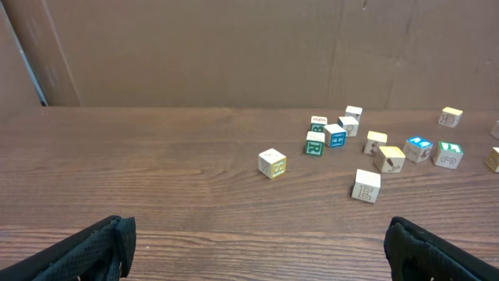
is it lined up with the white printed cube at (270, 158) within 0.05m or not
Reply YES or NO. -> NO.
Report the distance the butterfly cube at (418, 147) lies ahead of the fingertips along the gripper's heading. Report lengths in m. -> 0.293
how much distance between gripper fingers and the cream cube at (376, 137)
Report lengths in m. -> 0.403
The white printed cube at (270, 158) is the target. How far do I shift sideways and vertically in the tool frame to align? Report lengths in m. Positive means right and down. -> [0.031, 0.119]
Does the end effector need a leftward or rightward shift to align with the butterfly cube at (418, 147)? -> right
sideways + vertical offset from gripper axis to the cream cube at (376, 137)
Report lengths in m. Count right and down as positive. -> [0.217, 0.113]
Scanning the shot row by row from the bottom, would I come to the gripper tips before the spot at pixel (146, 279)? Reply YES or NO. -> NO.
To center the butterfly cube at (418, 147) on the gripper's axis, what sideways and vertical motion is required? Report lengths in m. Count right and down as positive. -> [0.273, 0.116]
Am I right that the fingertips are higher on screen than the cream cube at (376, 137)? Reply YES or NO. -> NO.
